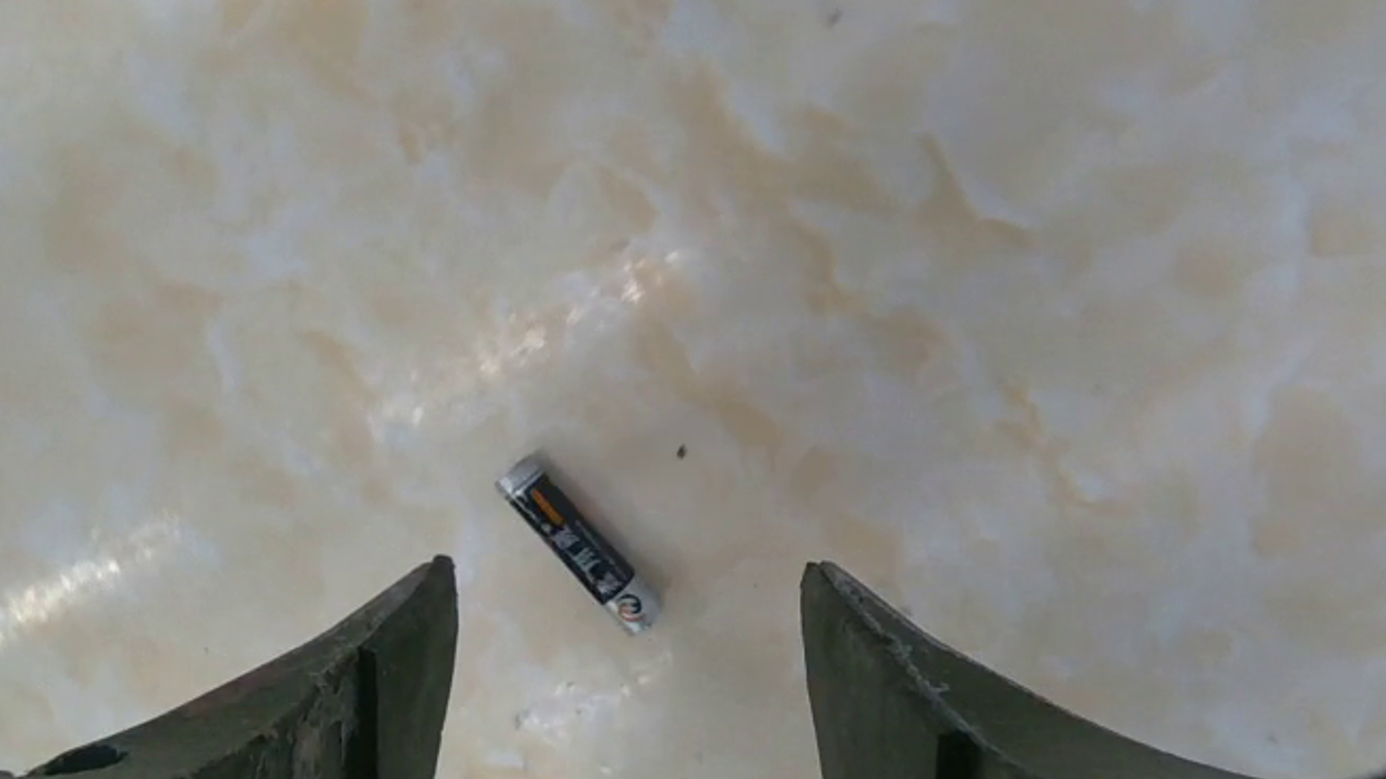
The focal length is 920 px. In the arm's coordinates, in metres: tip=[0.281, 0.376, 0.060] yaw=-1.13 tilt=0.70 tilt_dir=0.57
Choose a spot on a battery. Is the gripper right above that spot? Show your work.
Battery: at (535, 495)
Spot straight below the gripper: (653, 520)
Gap right in the image ≈ -0.025 m
Gap up in the image ≈ 0.005 m
Image right, in the arm's axes = (cos(yaw), sin(yaw)) = (cos(-1.13), sin(-1.13)) = (0.427, -0.904)
Image up, in the arm's axes = (-sin(yaw), cos(yaw)) = (0.904, 0.427)
Move = gap right * image right + gap up * image up = -0.025 * (0.427, -0.904) + 0.005 * (0.904, 0.427) = (-0.006, 0.025) m
Target = tip + move = (0.281, 0.376) + (-0.006, 0.025) = (0.275, 0.401) m
Length of the move = sqrt((-0.006)^2 + 0.025^2) = 0.026 m
Lined up (within 0.02 m)? 0.026 >= 0.02, so no
